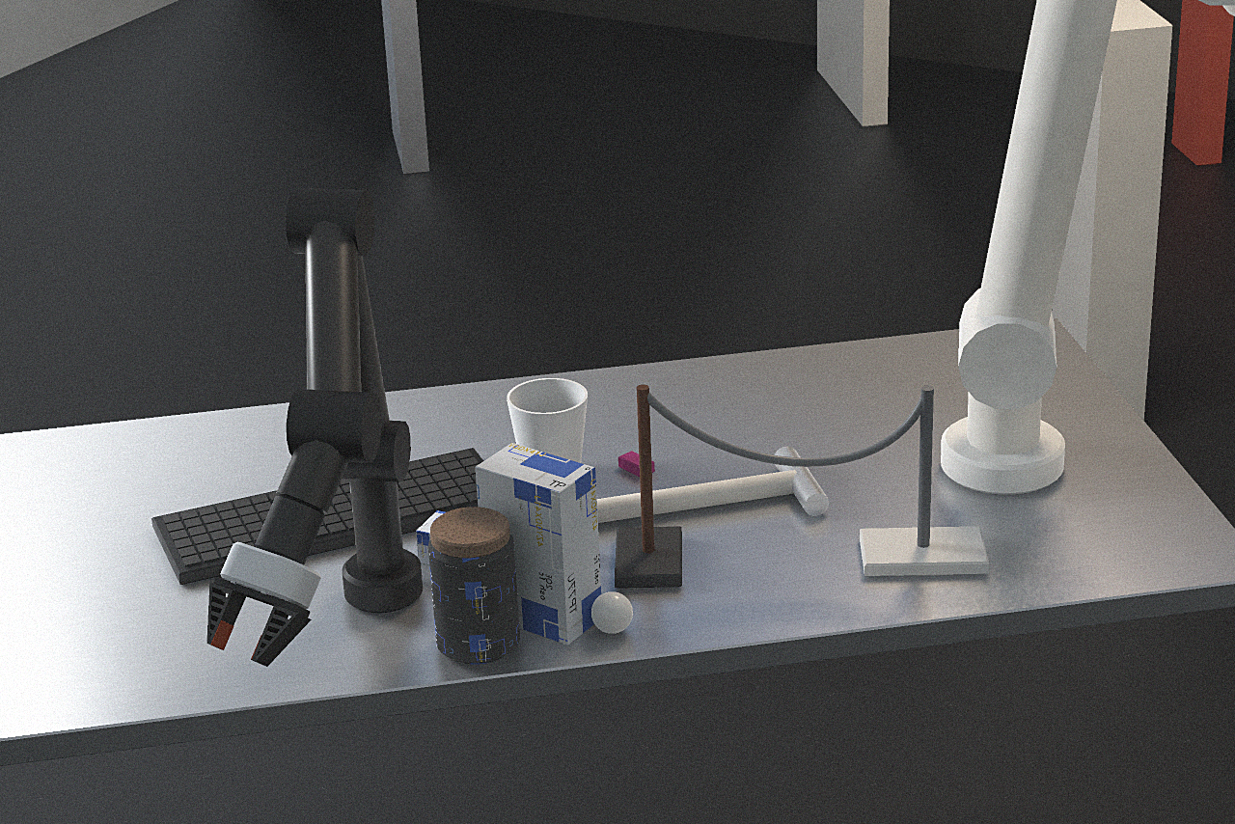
> What's the range from the camera to the surface at 1029,402?
2.40 metres
> Does the hammer located at 725,493 sit beyond the 1 metre mark from the camera? True or false?
true
> What's the range from the camera to the box located at 547,535?
2.17 metres
> How far does the cup located at 549,416 lie from the point of view of this shot?
2.44 metres
